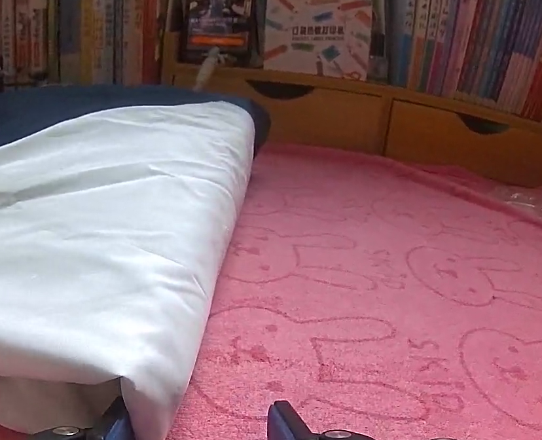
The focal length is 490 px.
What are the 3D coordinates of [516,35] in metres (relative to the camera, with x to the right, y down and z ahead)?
(0.314, -0.243, 0.540)

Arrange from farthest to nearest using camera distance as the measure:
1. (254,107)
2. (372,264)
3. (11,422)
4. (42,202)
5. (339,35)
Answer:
1. (339,35)
2. (254,107)
3. (372,264)
4. (42,202)
5. (11,422)

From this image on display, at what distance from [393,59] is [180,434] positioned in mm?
497

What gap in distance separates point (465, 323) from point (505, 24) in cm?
45.8

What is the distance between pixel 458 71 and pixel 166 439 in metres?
0.544

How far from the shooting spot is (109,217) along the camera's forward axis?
0.664ft

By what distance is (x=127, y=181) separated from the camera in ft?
0.754

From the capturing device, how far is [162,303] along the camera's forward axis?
0.163m

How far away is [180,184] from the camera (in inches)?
9.26

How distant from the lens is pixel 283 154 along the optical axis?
52.1 cm

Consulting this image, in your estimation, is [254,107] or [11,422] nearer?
[11,422]

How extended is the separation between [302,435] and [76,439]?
0.162 feet

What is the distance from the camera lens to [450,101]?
53.8 cm

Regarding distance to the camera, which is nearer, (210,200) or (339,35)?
(210,200)

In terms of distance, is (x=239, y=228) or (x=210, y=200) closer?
(x=210, y=200)

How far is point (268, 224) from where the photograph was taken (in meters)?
0.342

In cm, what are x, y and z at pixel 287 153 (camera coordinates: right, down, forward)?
(1.8, -7.1, 52.2)

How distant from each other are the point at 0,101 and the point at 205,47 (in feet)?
0.863

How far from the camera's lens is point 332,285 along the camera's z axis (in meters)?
0.273

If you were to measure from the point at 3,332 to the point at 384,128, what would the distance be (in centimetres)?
47.5

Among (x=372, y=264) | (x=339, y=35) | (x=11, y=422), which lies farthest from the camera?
(x=339, y=35)

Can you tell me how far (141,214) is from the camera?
20.7 centimetres

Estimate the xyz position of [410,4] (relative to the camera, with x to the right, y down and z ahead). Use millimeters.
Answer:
(166, -253, 516)
